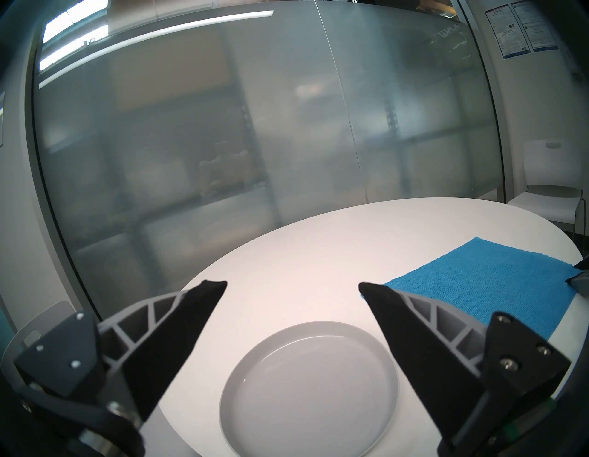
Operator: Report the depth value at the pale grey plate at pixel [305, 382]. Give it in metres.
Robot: About 0.229 m
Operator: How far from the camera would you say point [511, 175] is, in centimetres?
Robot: About 145.4 cm
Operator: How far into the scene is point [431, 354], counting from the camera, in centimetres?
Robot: About 6.3 cm
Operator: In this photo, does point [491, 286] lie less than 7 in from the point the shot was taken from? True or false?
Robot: False
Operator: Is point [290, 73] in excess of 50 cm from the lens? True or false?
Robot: True
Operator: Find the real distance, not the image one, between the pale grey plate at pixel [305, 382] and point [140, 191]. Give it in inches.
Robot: About 36.7 in
